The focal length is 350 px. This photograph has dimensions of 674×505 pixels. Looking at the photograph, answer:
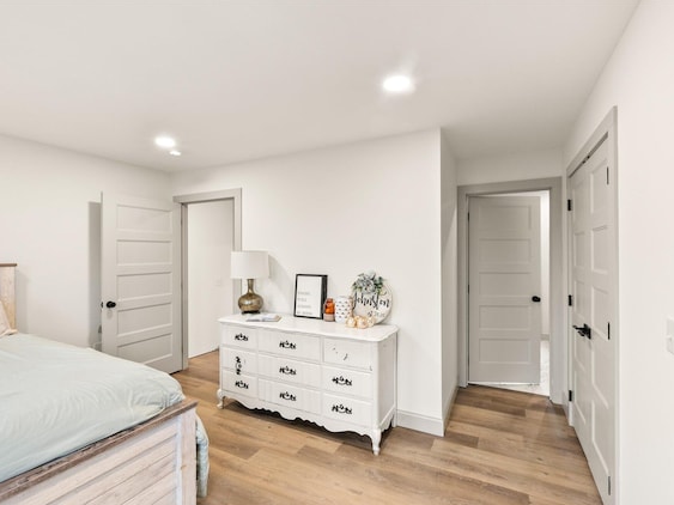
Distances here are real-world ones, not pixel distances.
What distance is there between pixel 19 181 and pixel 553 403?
5.25 m

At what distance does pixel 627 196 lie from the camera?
1.61m

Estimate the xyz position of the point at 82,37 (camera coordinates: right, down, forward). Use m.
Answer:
(-1.18, -0.99, 1.60)

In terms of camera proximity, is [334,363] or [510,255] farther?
[510,255]

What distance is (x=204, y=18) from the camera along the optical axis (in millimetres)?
1489

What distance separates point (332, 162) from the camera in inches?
130

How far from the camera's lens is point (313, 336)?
2.80m

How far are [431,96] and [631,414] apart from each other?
1953mm

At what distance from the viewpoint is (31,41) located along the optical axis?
5.32ft

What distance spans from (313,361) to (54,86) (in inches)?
98.4

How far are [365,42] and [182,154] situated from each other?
254 centimetres

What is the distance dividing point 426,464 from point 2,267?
3630 mm

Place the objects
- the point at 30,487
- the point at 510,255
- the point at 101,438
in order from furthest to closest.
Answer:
the point at 510,255 → the point at 101,438 → the point at 30,487

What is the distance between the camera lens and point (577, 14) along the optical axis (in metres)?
1.52

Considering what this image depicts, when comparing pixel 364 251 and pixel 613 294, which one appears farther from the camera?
pixel 364 251

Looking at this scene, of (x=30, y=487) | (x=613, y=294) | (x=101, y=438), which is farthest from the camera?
(x=613, y=294)

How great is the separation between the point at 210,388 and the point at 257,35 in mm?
3392

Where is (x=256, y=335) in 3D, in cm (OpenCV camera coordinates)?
(-70, 72, 306)

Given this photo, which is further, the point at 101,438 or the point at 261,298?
the point at 261,298

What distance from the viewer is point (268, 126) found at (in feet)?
9.07

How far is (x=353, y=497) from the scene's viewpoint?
2074mm

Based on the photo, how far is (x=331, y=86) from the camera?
2125 mm

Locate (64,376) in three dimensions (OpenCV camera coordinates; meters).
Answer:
(-1.36, 0.62, 1.72)
